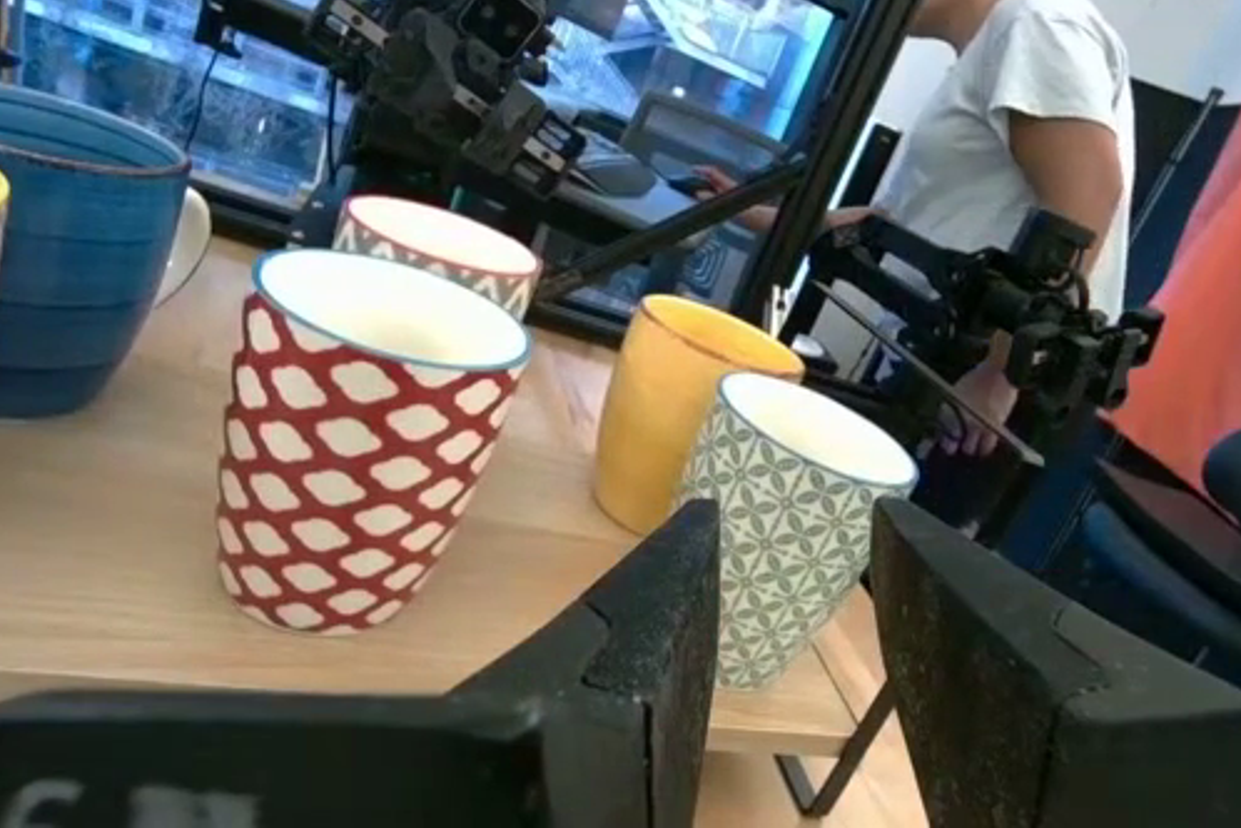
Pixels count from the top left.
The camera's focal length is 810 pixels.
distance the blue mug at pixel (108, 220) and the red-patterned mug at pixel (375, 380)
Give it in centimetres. Roughly 14.1 cm
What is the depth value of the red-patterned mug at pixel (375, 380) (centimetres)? Roughly 21.5 cm
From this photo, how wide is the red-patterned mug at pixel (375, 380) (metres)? Roughly 0.074 m
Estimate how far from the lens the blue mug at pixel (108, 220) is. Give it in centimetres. Roughly 27.3 cm
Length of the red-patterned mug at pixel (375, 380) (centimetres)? Roughly 12.6 cm
